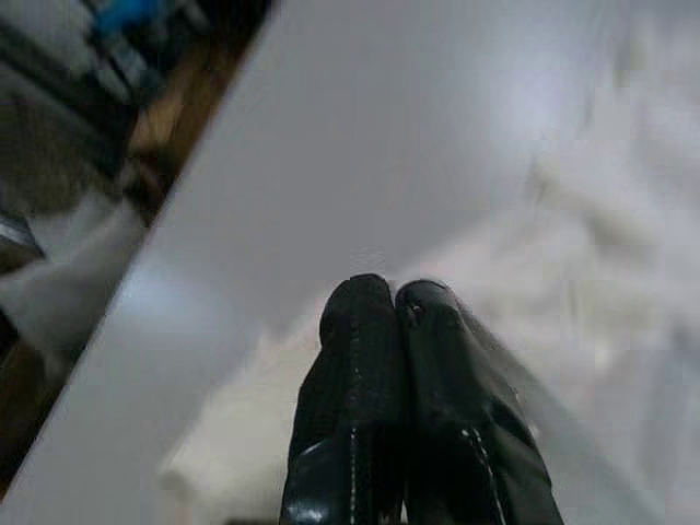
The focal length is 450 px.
Depth reading at the spot at pixel [657, 303]? [centimeters]
Answer: 17.3
How far does the camera sit from the spot at pixel [363, 281]? [centimeters]
Answer: 9.2
Measured from the camera, is the spot at pixel [271, 329] farther than the spot at pixel [599, 152]? Write 1 for yes and 0 for no.
Answer: 1
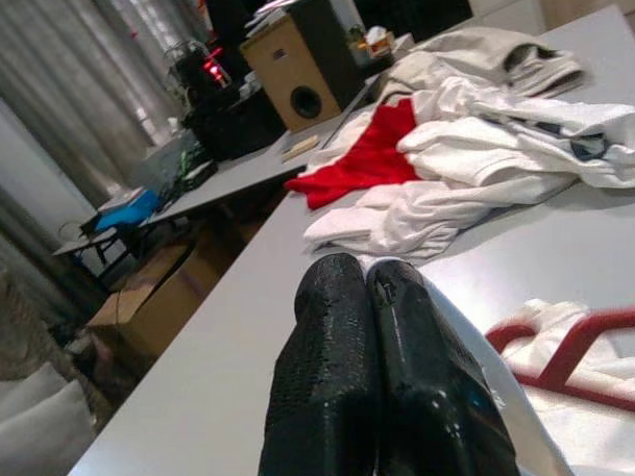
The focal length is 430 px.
Depth reading at the spot at pixel [597, 149]? [centimeters]
Answer: 46.6
How far does the camera sit from the spot at pixel [300, 154]? [centimeters]
Answer: 120.3
Measured from the camera, is the spot at pixel [542, 81] farther than the spot at pixel [444, 49]? Write 1 for yes and 0 for no.
Answer: 0
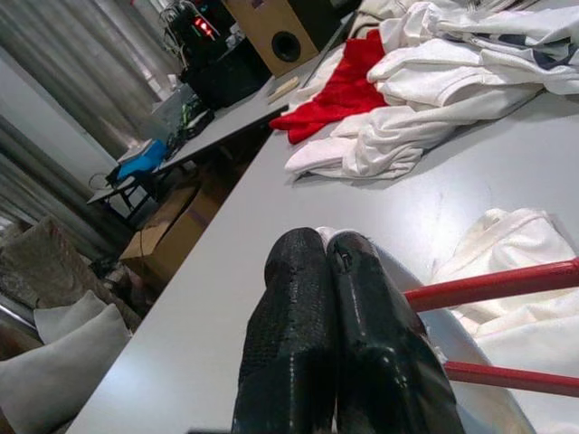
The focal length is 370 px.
Depth reading at the spot at pixel [471, 199]? [centimeters]
Answer: 40.0
How far does the camera sit from the spot at pixel [315, 150]? [centimeters]
Answer: 65.8
Measured from the camera, is the spot at pixel [44, 238] farther than the spot at pixel [384, 115]? Write 1 for yes and 0 for no.
Answer: 1
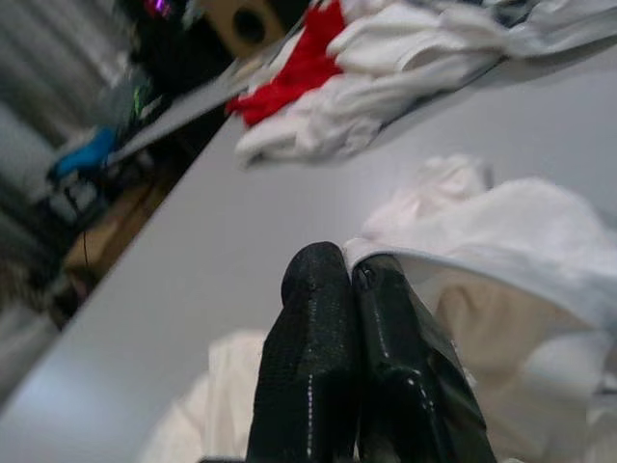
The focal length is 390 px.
Depth reading at the spot at pixel [373, 39]? [centimeters]
Answer: 53.8
How far does the camera sit from the spot at pixel [435, 85]? [centimeters]
Answer: 45.4
Measured from the camera, is the spot at pixel [35, 338] farther than the spot at pixel [594, 79]? Write 1 for yes and 0 for no.
Answer: 1
